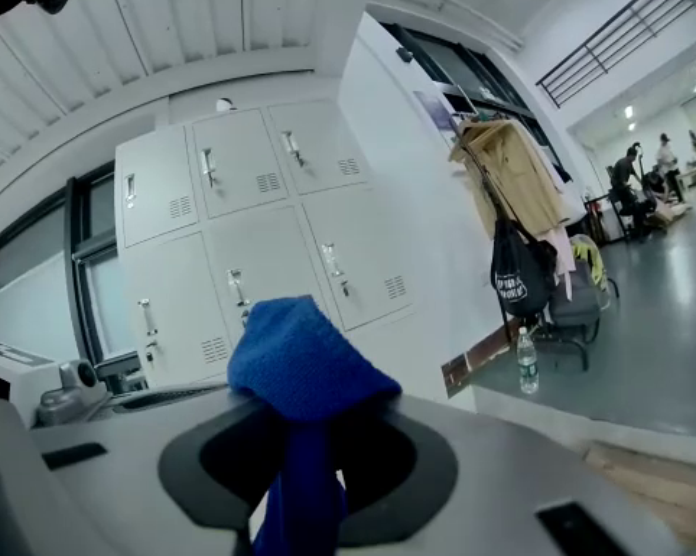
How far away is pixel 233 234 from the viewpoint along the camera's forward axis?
581mm

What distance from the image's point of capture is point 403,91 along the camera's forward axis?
159.5 cm

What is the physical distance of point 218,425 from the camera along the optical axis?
0.178 feet

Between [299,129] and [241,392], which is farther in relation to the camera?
[299,129]

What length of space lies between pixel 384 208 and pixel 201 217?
60.8 centimetres

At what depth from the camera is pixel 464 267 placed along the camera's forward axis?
4.746 feet

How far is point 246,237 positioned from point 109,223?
153.1cm

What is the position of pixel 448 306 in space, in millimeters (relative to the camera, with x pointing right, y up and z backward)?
(638, -179, -1353)

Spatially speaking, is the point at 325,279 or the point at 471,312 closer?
the point at 325,279

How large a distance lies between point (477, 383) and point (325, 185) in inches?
52.80

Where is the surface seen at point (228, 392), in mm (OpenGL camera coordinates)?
(-49, -49, -77)

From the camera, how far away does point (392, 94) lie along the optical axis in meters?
1.540

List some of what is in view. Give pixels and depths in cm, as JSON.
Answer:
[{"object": "blue cloth", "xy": [309, 360], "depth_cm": 8.0}]

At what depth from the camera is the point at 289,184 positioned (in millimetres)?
663

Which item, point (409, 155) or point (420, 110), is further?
point (420, 110)

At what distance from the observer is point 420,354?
2.372ft

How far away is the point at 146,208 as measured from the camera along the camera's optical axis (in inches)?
19.60

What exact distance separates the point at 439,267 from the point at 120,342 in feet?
7.049
